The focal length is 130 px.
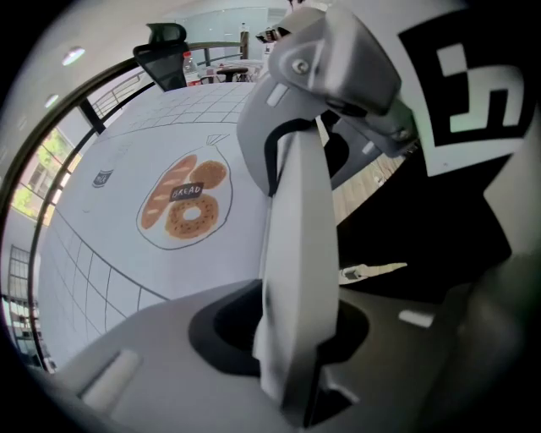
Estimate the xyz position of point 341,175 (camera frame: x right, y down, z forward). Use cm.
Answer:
(5.9, -3.6, 10.1)

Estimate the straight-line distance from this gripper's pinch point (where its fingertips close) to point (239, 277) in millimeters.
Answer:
42

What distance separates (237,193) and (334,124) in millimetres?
122

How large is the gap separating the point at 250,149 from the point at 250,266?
105 millimetres

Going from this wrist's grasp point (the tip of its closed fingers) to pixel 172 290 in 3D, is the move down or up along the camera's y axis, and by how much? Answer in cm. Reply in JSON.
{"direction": "down", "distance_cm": 2.2}

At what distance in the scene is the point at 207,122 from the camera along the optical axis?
21.0 centimetres

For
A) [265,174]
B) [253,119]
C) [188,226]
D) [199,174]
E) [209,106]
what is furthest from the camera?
[209,106]

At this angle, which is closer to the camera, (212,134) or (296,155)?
(296,155)

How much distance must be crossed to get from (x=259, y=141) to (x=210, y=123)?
0.223 meters

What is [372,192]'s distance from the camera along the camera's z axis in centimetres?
117.7

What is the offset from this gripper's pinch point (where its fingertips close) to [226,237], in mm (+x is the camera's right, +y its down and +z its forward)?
(-57, -31, 19)

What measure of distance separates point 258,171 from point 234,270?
0.313ft

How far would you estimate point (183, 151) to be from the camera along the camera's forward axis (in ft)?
0.563

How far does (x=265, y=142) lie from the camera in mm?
77

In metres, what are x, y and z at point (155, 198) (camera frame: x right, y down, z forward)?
(-0.159, -0.024, 0.135)

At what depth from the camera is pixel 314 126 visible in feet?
0.249

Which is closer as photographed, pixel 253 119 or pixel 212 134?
pixel 253 119

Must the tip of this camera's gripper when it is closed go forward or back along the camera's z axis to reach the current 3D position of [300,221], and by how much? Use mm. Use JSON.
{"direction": "back", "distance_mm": 55}

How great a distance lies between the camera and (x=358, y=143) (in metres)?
0.071

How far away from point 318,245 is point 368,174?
5.638ft

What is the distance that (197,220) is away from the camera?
0.132 meters

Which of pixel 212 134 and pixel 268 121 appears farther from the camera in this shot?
pixel 212 134

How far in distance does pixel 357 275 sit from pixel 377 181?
1.148 metres

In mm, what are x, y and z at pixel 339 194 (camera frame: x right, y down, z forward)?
(613, -207, 1102)

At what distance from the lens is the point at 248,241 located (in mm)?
130

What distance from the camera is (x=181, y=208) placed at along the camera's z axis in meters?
0.135

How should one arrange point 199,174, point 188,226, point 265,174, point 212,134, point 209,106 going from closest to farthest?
point 265,174 → point 188,226 → point 199,174 → point 212,134 → point 209,106
